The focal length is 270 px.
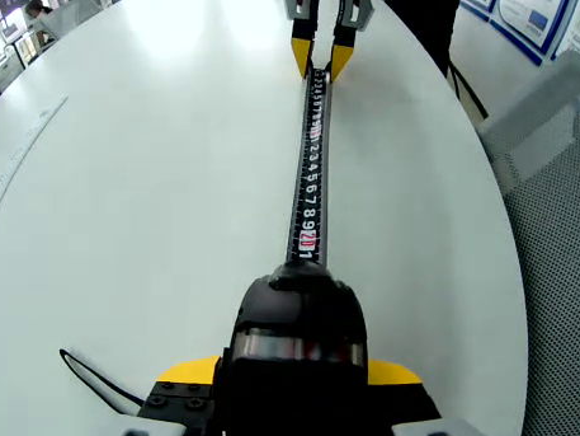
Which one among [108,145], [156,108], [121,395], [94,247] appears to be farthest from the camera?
[156,108]

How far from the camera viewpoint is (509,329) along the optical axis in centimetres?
13.9

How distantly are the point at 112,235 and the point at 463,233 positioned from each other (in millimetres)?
271

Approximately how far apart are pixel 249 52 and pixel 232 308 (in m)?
0.318

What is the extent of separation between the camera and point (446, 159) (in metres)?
0.220

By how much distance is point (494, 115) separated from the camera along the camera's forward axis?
0.751 ft

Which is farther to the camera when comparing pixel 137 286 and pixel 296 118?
pixel 296 118

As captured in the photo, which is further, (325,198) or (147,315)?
(325,198)

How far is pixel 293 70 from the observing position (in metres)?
0.281

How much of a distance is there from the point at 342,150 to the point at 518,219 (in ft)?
0.663

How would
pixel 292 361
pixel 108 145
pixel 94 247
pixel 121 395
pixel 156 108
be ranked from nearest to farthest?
pixel 292 361
pixel 121 395
pixel 94 247
pixel 108 145
pixel 156 108

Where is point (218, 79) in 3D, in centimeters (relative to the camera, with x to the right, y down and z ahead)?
(-8.1, -15.8, 26.8)

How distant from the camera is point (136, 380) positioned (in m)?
0.120

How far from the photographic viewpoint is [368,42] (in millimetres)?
352

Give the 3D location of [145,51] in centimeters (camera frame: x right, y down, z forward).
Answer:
(-24.1, -28.2, 33.4)

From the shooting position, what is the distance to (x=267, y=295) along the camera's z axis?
76 millimetres

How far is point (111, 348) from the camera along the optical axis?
128 mm

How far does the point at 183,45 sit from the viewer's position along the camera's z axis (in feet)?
1.094

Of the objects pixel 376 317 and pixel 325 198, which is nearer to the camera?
pixel 376 317

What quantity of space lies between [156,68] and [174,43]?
8.9 cm

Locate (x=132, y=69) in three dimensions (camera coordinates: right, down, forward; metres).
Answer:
(-0.233, -0.224, 0.301)

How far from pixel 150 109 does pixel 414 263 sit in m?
0.287

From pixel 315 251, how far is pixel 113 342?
0.473 ft
